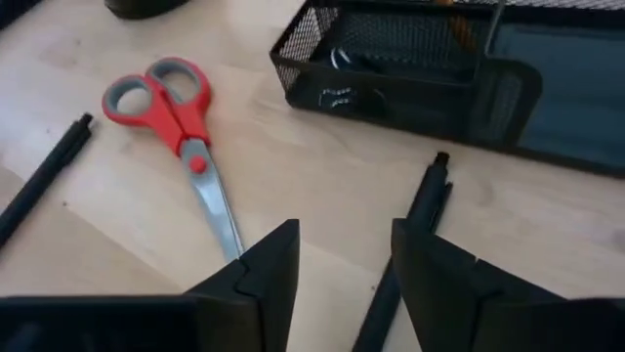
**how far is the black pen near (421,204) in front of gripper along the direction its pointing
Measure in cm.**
3.4 centimeters.

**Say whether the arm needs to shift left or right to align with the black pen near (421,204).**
Right.

